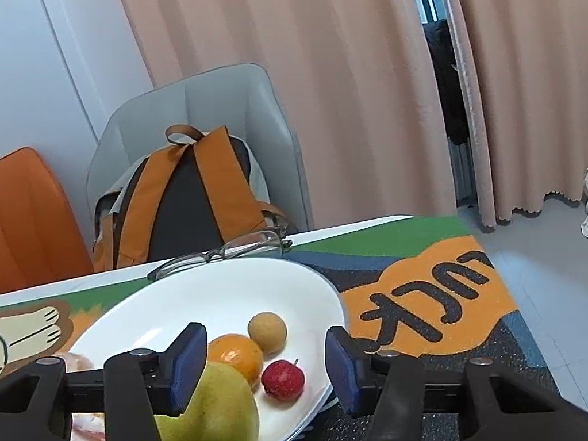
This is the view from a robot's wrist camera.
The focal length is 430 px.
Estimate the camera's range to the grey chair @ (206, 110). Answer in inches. Estimated at 31.6 in.
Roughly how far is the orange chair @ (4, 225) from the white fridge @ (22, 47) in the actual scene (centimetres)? Estimated: 48.9 cm.
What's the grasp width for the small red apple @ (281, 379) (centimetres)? 2.5 cm wide.
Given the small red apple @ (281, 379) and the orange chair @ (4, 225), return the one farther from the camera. I think the orange chair.
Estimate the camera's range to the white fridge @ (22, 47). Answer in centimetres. That's 93.5 cm.
